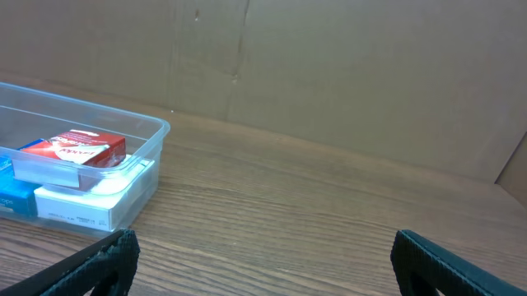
> how much left or right till im lined up with the container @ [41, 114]
In centimetres, please.
About 30.7 centimetres to the left.
> What's the camera depth reading for the white box @ [94, 210]? In centimetres, please.
27.2 centimetres from the camera.
> Left/right offset of the white box @ [94, 210] with respect to the end effector? In centimetres, please.
My estimate is 17.2 centimetres to the left.
> How far past the fingertips, in the pointing direction, is the container? In centimetres, please.
About 27.9 centimetres, forward only.
